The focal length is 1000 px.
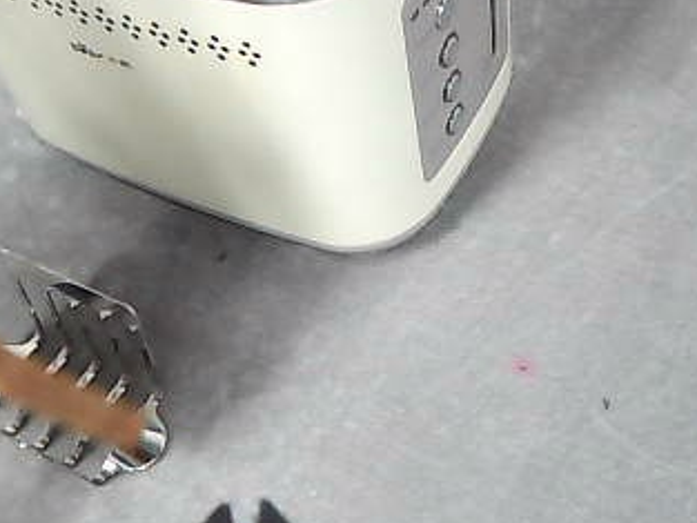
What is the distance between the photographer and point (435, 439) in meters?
0.431

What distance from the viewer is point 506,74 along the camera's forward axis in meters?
0.487

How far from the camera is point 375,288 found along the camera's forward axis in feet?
1.564

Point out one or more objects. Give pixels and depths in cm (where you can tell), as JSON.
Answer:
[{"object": "rack", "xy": [119, 383]}, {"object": "toaster", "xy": [228, 5], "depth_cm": 35.1}]

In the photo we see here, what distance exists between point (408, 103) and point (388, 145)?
0.019 metres

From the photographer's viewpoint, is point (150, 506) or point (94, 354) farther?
point (94, 354)

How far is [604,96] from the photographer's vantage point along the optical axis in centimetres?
51.6

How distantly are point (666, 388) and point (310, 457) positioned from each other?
0.151 meters

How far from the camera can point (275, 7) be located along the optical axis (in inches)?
13.54

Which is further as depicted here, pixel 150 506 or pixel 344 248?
pixel 344 248

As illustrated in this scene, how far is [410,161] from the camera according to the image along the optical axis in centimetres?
42.8

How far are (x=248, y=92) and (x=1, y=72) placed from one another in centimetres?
16.2

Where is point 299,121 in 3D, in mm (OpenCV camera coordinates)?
(-19, -54, 393)

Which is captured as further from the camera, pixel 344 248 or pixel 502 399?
pixel 344 248

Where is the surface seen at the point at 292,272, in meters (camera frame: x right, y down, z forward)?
(-0.027, 0.005, 0.488)

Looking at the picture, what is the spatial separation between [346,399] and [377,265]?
0.071 m

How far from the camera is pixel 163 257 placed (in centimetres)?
50.6

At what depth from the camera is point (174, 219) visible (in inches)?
20.34
